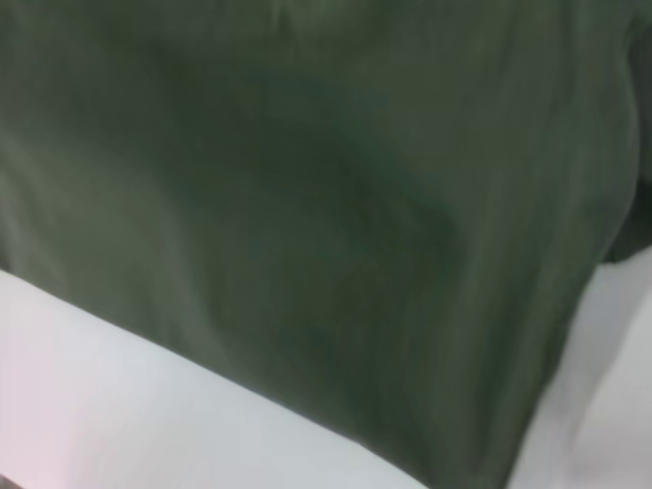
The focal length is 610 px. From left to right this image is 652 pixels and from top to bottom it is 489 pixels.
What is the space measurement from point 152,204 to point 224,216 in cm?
3.5

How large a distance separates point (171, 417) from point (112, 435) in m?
0.037

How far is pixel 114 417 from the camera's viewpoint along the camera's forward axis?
0.289 m

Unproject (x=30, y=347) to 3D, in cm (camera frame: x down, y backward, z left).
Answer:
(4.9, -30.6, 14.8)

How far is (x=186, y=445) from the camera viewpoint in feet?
0.896

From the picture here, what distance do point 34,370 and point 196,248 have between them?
4.57 inches

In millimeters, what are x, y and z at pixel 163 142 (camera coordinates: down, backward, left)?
(-44, -261, 71)

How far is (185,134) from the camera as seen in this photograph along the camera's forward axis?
257mm

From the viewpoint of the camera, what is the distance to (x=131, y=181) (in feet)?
0.881

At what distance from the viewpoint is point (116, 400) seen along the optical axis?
0.287 m

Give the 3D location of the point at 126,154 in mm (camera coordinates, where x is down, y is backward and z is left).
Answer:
(-40, -268, 88)

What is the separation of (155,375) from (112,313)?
0.036 metres

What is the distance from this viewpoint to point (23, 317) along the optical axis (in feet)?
1.000

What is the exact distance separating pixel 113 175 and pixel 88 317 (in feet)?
0.226

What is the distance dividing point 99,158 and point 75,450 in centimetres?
14.2

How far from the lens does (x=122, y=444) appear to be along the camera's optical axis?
28.9 cm

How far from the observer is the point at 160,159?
0.860 ft

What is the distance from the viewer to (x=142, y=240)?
0.273m
